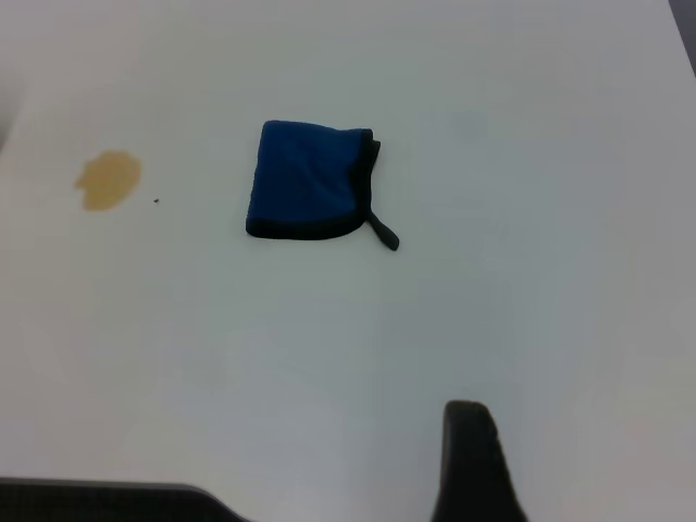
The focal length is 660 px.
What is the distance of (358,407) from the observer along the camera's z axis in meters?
0.485

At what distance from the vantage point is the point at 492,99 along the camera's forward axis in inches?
25.75

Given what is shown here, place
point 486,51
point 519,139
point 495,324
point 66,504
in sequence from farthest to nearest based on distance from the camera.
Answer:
point 486,51, point 519,139, point 495,324, point 66,504

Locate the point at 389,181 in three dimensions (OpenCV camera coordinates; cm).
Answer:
(4.3, -7.8, 59.9)

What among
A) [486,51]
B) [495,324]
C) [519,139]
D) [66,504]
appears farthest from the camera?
[486,51]

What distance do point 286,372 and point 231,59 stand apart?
35.6 centimetres

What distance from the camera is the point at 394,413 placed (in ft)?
1.582

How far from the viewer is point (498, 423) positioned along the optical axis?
47.8cm

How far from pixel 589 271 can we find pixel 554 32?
11.80 inches

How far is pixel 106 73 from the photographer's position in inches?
26.56

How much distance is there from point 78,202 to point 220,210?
0.409 ft

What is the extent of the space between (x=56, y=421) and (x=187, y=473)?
0.106 meters

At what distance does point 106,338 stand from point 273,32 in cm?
37.8

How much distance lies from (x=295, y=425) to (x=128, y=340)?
14.8 cm

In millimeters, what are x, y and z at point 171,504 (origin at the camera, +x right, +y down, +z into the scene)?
(-115, 161, 451)

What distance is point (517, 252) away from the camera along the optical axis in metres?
0.557

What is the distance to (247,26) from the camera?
714 millimetres

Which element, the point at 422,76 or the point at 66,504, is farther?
the point at 422,76

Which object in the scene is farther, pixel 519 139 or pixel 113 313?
pixel 519 139

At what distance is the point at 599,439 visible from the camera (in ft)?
1.548

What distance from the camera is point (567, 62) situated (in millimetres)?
682

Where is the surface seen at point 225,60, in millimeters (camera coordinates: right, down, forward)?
(-120, -213, 685)
